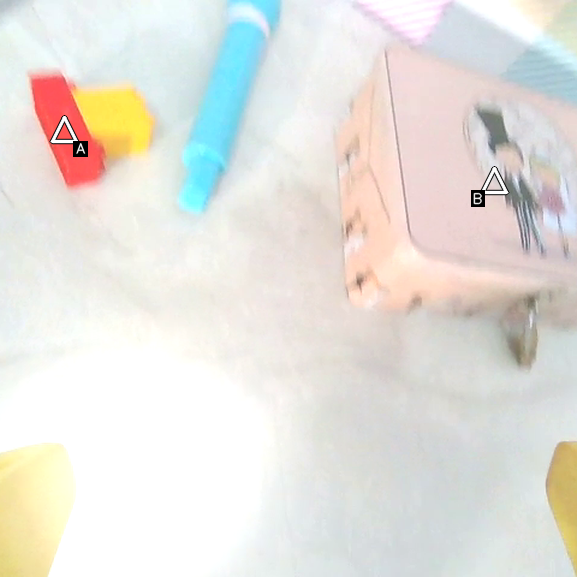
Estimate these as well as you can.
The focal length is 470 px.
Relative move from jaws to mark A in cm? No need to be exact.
14 cm to the left, 4 cm up and 22 cm forward, gripper frame.
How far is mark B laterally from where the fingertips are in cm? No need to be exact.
From here, 13 cm to the right.
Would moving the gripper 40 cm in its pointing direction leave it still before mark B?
no
